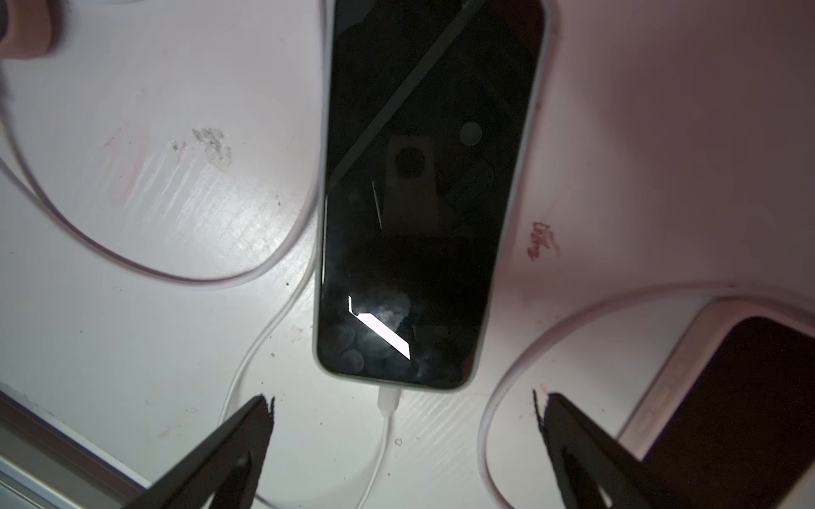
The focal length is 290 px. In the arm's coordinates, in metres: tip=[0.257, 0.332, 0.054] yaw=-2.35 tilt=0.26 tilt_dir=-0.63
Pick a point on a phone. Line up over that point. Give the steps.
Phone: pixel (434, 73)
Spot straight below the gripper: (406, 358)
Gap right in the image ≈ 0.009 m
Gap up in the image ≈ 0.105 m
Image right, in the arm's axes = (cos(yaw), sin(yaw)) = (cos(-2.35), sin(-2.35)) = (-0.703, -0.711)
Image up, in the arm's axes = (-sin(yaw), cos(yaw)) = (0.711, -0.703)
Move = gap right · image right + gap up · image up = 0.009 · (-0.703, -0.711) + 0.105 · (0.711, -0.703) = (0.068, -0.080) m
Goal = tip + move = (0.257, 0.332) + (0.068, -0.080) = (0.325, 0.252) m
Distance to move = √(0.068² + (-0.080)²) = 0.105 m
Lined up to begin with (within 0.02 m)? 0.105 ≥ 0.02, so no
